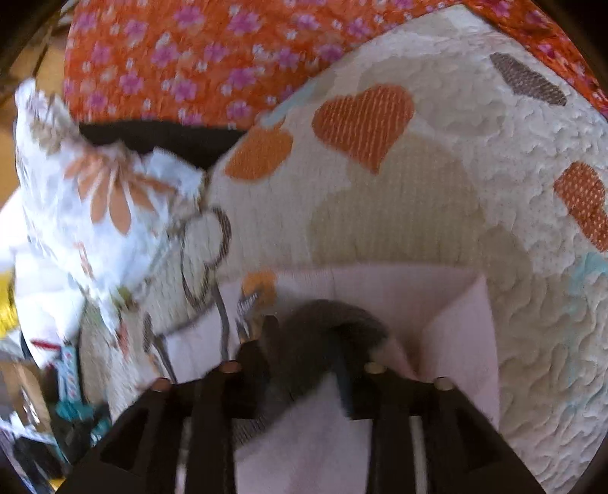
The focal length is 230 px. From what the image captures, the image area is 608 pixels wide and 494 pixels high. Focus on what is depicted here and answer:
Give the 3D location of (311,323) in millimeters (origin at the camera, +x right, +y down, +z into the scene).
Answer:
(6, 37, 136)

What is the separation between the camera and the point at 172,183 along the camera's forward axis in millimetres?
276

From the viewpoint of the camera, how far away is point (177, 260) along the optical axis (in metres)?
0.271

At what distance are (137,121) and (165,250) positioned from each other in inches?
7.58

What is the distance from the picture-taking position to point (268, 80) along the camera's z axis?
23.1 cm

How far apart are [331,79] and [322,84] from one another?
12 mm

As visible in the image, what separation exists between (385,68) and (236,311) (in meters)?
0.259

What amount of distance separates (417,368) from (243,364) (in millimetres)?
85

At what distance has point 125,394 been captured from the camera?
1.130 feet

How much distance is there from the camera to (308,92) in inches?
8.18

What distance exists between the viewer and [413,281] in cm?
11.5

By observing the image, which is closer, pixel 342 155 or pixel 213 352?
pixel 342 155

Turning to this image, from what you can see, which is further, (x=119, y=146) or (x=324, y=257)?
(x=119, y=146)

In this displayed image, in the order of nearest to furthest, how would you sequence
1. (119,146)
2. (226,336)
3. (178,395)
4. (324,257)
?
(178,395) → (324,257) → (226,336) → (119,146)

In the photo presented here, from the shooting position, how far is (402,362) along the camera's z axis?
0.326 feet

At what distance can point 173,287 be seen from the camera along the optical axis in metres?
0.266

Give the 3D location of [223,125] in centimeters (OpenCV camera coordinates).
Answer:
(-11.0, -19.2, 28.0)

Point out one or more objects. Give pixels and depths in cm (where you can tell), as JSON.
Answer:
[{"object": "collar", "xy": [323, 315], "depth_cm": 13.2}, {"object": "pillow", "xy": [95, 198]}]
